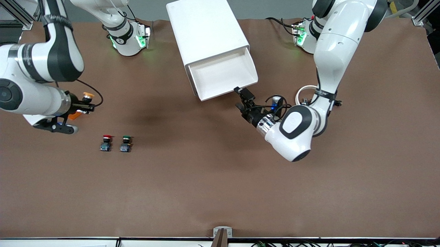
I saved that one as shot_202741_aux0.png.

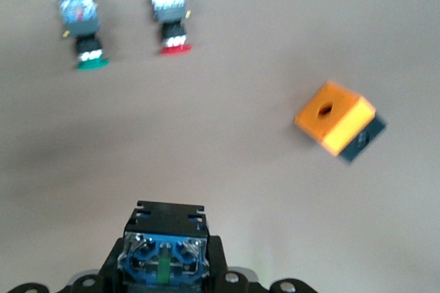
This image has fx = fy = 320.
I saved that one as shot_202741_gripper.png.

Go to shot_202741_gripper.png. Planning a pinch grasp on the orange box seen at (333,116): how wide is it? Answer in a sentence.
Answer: For the orange box seen at (333,116), the width is 9.7cm.
